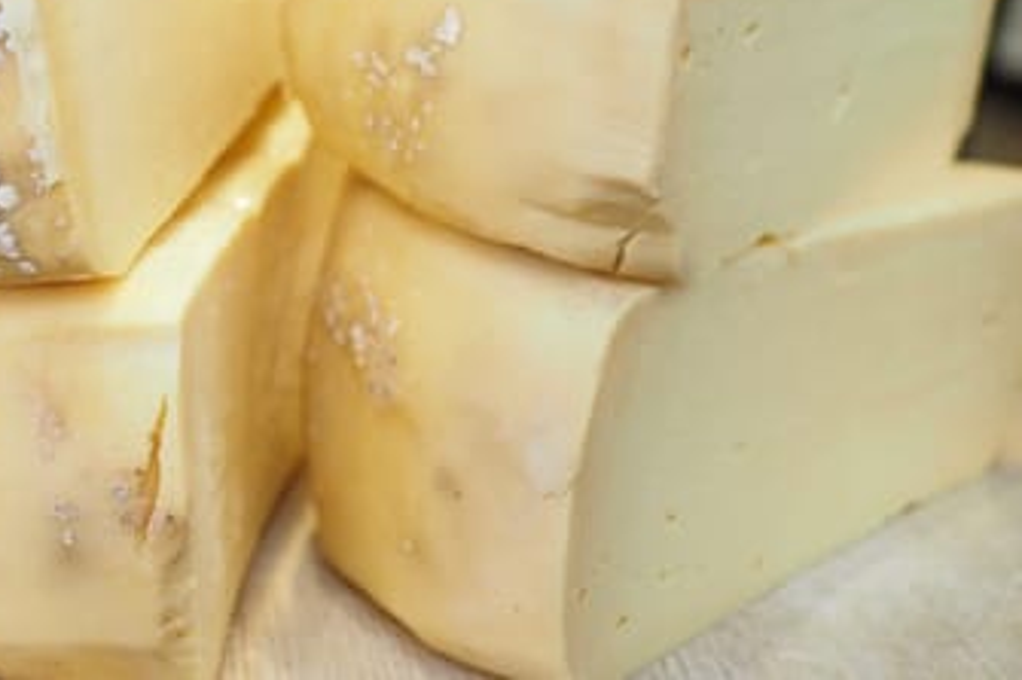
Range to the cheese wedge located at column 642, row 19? 70.8 cm
